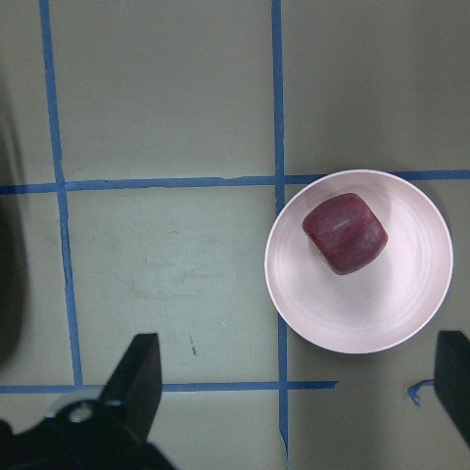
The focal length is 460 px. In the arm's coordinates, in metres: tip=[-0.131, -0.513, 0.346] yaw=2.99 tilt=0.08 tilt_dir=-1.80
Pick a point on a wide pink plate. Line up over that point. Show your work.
Wide pink plate: at (365, 310)
Where the gripper would land: (280, 230)
Offset right in the picture ≈ 0.094 m
Offset up in the picture ≈ -0.092 m
Picture right, in the arm's axes = (cos(yaw), sin(yaw)) = (cos(2.99), sin(2.99)) = (-0.989, 0.151)
Picture up, in the arm's axes = (-sin(yaw), cos(yaw)) = (-0.151, -0.989)
Move = offset right × picture right + offset up × picture up = 0.094 × (-0.989, 0.151) + (-0.092) × (-0.151, -0.989) = (-0.079, 0.105) m
Goal = tip + move = (-0.131, -0.513) + (-0.079, 0.105) = (-0.210, -0.408) m
Length of the move = √((-0.079)² + 0.105²) = 0.131 m
Lined up to begin with (within 0.02 m)? 0.131 ≥ 0.02, so no
